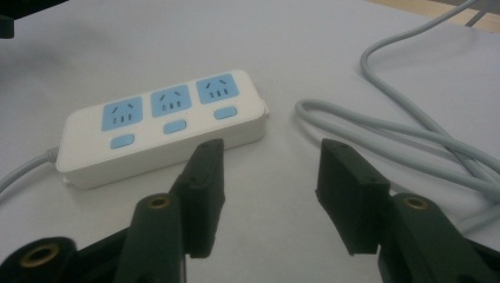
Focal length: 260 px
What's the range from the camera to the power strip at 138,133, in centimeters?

approximately 20.1 cm

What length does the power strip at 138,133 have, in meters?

approximately 0.161 m

